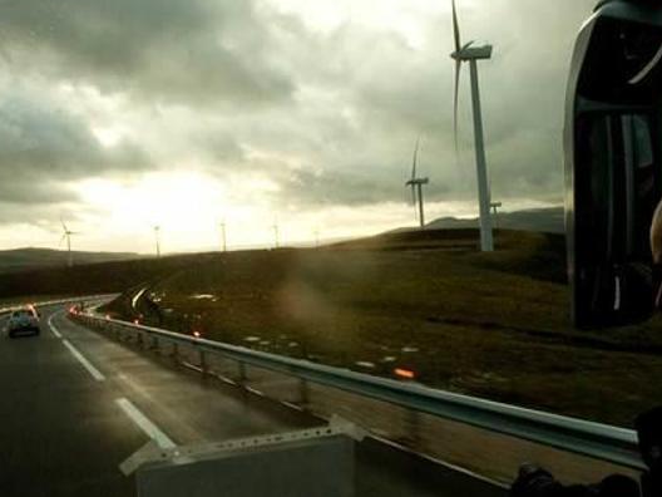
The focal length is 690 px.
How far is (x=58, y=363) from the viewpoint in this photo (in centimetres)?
2137

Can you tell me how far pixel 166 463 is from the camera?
3192 millimetres

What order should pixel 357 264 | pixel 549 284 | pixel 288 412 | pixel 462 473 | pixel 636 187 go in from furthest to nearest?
1. pixel 357 264
2. pixel 549 284
3. pixel 288 412
4. pixel 462 473
5. pixel 636 187

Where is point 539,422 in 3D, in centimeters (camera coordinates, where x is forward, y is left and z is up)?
(558, -170, -142)

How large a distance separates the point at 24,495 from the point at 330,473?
4695 millimetres

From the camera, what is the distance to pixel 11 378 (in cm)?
1762

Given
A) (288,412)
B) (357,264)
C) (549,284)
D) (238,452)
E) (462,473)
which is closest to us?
(238,452)

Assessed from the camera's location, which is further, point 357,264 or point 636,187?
point 357,264

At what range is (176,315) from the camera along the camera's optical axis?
1668 inches

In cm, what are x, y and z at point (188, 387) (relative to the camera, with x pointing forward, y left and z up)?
(1485, 300, -296)

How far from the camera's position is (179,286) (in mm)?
72288

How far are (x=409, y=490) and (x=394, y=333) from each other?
23070 millimetres

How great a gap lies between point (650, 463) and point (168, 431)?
30.2 ft

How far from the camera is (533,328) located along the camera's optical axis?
28.8 meters

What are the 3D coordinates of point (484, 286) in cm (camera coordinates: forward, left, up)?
(4811, -1078, -271)

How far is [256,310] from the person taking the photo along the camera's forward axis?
43912 millimetres

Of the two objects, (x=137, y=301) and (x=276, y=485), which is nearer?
(x=276, y=485)

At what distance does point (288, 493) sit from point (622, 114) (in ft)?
7.73

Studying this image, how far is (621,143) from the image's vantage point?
2.36 metres

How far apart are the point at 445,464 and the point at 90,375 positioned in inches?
496

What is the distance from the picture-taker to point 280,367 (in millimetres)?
11624

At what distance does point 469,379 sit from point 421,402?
10.1 m

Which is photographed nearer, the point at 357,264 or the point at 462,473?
the point at 462,473
